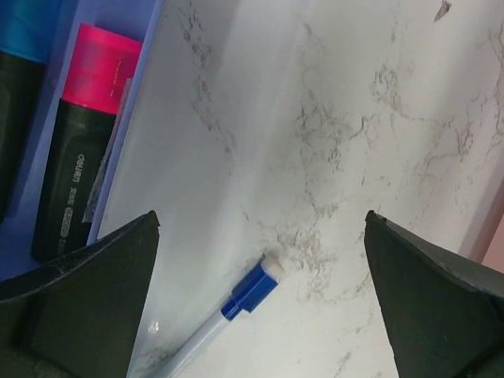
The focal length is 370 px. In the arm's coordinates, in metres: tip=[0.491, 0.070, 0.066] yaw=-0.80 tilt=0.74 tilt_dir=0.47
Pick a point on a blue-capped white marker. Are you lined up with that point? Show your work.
Blue-capped white marker: at (259, 283)
Spot straight below the gripper: (236, 196)
Gap right in the image ~ 0.009 m
Gap up in the image ~ -0.047 m
Image right, in the arm's axes = (cos(yaw), sin(yaw)) = (cos(-0.80), sin(-0.80)) = (0.697, -0.717)
Image up, in the arm's axes = (-sin(yaw), cos(yaw)) = (0.717, 0.697)
Move = gap right * image right + gap up * image up = 0.009 * (0.697, -0.717) + (-0.047) * (0.717, 0.697) = (-0.027, -0.039) m
Target = tip + move = (0.491, 0.070) + (-0.027, -0.039) = (0.464, 0.031) m
Length of the move = sqrt((-0.027)**2 + (-0.039)**2) = 0.047 m
Lined up (within 0.02 m)? 0.047 >= 0.02, so no
